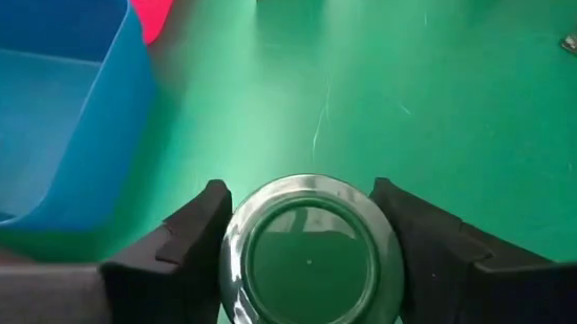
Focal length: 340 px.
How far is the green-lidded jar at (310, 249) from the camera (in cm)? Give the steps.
Real size ≈ 3.7 cm
Edges: (221, 249), (399, 249)
Size in pixels = 399 − 221 = 178 px
Depth = focal length × real size / size in pixels = 340 × 3.7 / 178 = 7.1 cm
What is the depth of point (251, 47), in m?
0.216
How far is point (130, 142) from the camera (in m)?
0.189
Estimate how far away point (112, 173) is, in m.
0.176
